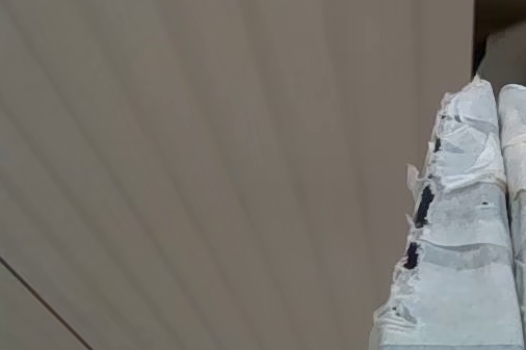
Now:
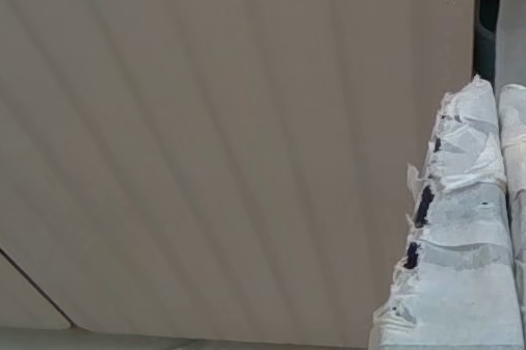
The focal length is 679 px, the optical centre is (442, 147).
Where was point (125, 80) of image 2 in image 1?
[219, 272]
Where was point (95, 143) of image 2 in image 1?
[190, 303]
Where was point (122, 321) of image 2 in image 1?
out of view
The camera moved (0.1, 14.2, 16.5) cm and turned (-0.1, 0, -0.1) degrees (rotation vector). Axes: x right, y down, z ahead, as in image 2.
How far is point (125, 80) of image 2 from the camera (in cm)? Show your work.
Same point in image 1: (219, 272)
Lens distortion: small
Without the rotation = (219, 272) rotated by (0.1, 0, 0.1) degrees = (219, 270)
Disparity in y = 270 - 80 = 190 px
Pixels from centre = 270 - 147 = 123 px
Depth = (focal length * move down - pixels from centre * move ahead) / disparity = (679 * 14.2 - 123 * 16.5) / 190 = (9641.8 - 2029.5) / 190 = 7612.3 / 190 = 40.1 cm
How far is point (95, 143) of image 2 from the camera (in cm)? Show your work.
Same point in image 1: (190, 303)
Lens distortion: small
Without the rotation = (190, 303) rotated by (0.1, 0, 0.1) degrees = (190, 301)
Disparity in y = 301 - 143 = 158 px
Pixels from centre = 301 - 147 = 154 px
Depth = (focal length * move down - pixels from centre * move ahead) / disparity = (679 * 14.2 - 154 * 16.5) / 158 = (9641.8 - 2541) / 158 = 7100.8 / 158 = 44.9 cm
